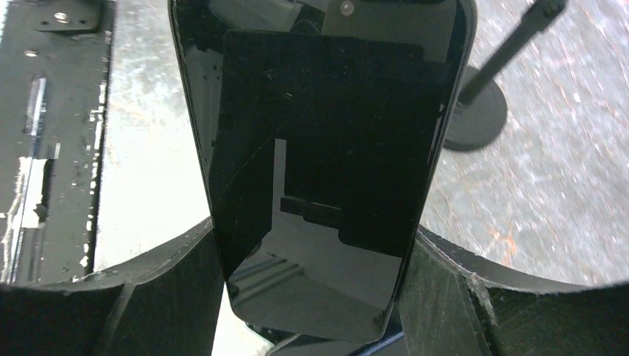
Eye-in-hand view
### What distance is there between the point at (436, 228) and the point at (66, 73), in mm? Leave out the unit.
434

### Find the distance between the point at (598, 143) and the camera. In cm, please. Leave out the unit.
37.3

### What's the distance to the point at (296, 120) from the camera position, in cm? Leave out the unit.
8.6

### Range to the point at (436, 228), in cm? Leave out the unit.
32.5

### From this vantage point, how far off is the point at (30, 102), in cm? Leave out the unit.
33.5

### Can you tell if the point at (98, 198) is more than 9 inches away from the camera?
Yep.

